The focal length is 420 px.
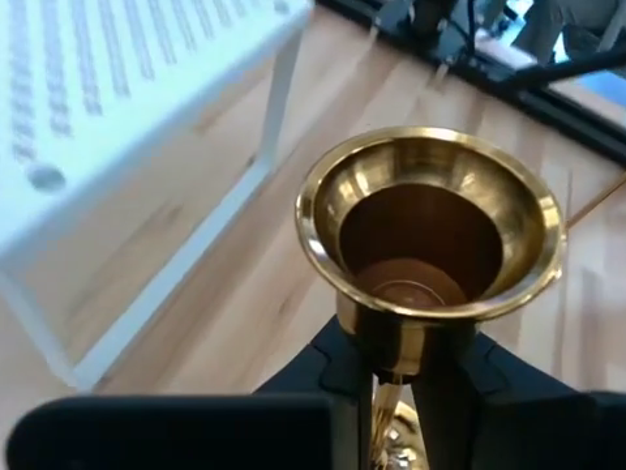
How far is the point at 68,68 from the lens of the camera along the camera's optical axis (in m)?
0.19

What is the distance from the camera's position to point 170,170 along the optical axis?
37.8 cm

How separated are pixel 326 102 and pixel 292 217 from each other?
0.589 feet

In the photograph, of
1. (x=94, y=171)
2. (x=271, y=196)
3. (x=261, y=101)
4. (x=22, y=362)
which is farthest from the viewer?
(x=261, y=101)

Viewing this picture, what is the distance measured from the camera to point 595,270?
0.44m

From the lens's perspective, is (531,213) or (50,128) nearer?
(531,213)

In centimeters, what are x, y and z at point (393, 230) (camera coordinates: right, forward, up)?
(1.8, 9.2, 0.1)

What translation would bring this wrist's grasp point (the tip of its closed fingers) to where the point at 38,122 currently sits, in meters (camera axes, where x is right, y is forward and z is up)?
(-0.126, 0.064, 0.064)

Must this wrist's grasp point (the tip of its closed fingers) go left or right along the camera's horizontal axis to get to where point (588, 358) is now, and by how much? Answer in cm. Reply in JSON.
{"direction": "right", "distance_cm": 23.7}

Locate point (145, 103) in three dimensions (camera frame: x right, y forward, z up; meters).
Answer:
(-0.070, 0.185, 0.055)

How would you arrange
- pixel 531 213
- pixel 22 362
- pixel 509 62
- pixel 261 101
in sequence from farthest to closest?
pixel 509 62, pixel 261 101, pixel 22 362, pixel 531 213

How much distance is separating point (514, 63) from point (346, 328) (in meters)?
0.76

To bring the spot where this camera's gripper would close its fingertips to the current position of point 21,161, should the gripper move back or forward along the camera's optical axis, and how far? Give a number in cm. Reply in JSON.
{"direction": "forward", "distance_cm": 5.2}

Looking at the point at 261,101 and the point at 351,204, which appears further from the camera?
the point at 261,101

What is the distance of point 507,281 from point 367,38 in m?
0.61

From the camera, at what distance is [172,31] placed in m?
0.22

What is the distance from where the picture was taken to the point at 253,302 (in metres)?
0.32

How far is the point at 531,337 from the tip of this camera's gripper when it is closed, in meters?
0.32

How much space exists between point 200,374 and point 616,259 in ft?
1.54

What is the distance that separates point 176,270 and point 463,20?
0.53m

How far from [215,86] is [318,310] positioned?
0.608 ft

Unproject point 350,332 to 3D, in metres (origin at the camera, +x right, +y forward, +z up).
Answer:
(0.007, 0.076, -0.018)

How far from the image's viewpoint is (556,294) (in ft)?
1.33

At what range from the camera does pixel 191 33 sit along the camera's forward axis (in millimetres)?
221

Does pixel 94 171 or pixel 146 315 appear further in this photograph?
pixel 146 315

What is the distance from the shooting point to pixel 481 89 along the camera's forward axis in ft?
1.99

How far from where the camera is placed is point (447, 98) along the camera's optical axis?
22.32 inches
